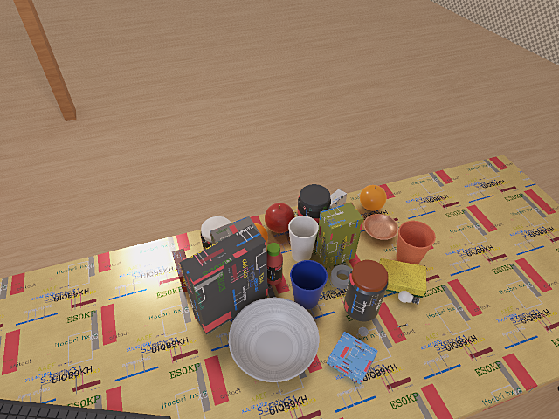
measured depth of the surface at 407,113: 264.7 centimeters
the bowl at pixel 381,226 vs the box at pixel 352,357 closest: the box
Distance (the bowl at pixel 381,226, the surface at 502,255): 32.0 centimeters
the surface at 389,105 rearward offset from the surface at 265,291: 170.9 centimeters
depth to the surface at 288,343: 93.7 centimeters
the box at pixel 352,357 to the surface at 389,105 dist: 213.4 centimeters
